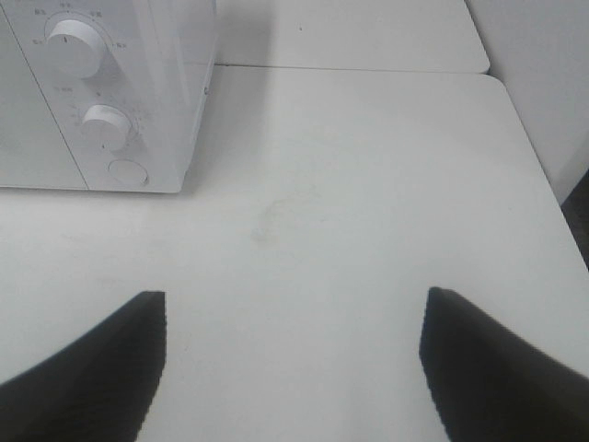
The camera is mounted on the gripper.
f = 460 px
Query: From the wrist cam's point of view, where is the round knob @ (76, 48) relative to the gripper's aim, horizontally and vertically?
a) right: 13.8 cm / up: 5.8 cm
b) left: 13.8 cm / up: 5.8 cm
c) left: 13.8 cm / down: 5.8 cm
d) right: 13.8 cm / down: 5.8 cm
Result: b
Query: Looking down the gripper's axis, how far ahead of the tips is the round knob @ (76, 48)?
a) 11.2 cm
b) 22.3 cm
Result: b
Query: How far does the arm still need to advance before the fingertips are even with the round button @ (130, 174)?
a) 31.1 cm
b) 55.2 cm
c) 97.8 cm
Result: a
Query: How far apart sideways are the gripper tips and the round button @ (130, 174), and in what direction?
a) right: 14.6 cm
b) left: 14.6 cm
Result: b
